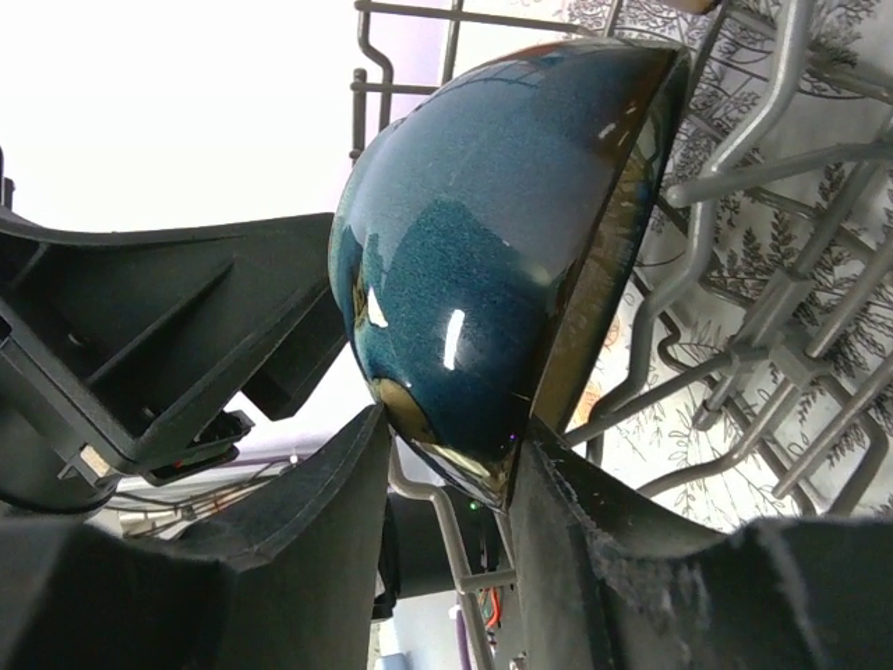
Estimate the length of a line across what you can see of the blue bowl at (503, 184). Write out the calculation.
Actual span ≈ 8.8 cm
Edges: (404, 438), (563, 41)
Span in the image = √((563 - 404)² + (438 - 41)²) = 428 px
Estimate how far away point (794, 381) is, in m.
0.15
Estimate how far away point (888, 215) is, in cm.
12.9
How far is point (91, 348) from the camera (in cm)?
16.7
